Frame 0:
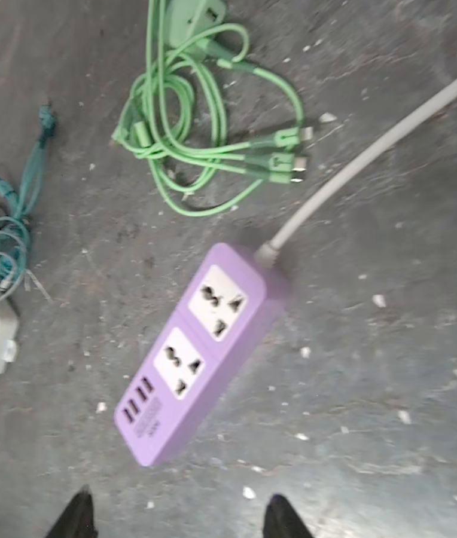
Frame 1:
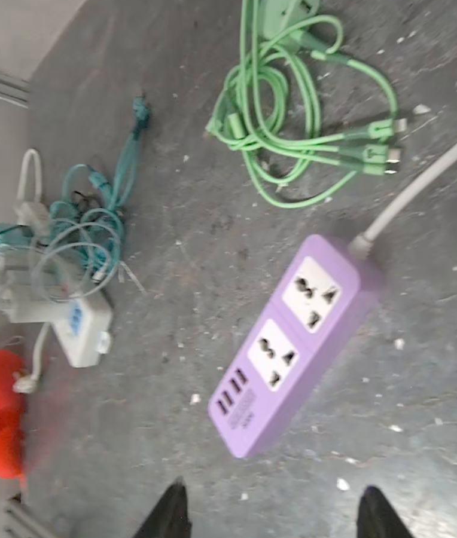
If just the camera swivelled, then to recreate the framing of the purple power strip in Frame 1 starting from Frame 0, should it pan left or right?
left

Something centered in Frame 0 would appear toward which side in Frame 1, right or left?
right

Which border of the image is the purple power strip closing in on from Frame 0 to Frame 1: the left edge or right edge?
right edge

